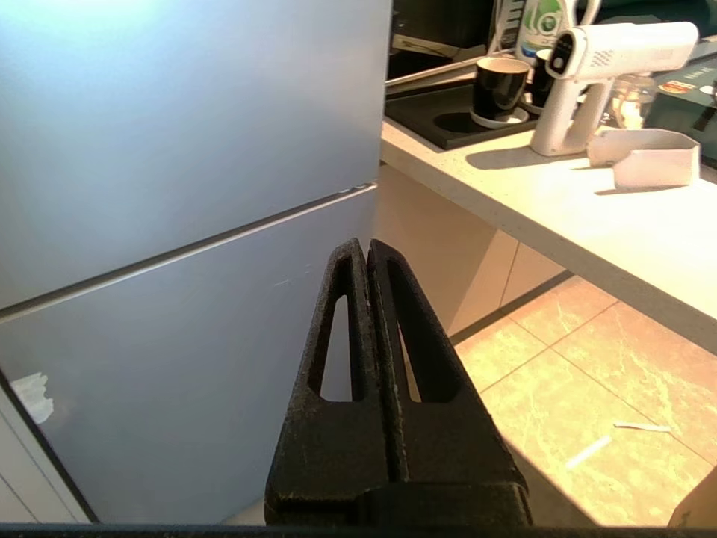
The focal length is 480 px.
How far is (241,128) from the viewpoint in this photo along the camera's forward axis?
0.611 metres

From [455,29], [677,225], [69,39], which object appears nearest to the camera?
[69,39]

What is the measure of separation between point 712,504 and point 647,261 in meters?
0.770

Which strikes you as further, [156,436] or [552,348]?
[552,348]

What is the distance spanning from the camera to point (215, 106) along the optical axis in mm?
574

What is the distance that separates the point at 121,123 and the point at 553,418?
1369 mm

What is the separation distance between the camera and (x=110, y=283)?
0.613 meters

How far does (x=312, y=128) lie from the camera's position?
679mm

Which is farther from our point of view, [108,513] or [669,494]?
[669,494]

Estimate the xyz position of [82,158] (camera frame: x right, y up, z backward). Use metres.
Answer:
(-0.304, 0.122, -0.511)

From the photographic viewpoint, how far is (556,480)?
129.3cm

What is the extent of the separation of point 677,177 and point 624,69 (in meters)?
0.173

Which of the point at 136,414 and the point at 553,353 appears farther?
the point at 553,353

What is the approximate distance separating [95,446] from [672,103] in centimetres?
105.5

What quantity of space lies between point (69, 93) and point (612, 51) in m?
0.701

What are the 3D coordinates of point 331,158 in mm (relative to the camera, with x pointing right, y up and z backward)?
(-43, 169, -733)

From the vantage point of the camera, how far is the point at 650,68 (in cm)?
74.3

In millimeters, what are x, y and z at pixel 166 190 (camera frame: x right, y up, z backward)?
(-242, 100, -593)

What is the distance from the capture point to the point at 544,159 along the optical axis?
31.12 inches

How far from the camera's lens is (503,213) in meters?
0.679

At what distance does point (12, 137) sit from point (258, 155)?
0.930 feet

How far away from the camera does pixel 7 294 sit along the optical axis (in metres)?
0.538

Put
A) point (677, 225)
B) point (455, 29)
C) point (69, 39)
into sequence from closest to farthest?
1. point (69, 39)
2. point (677, 225)
3. point (455, 29)
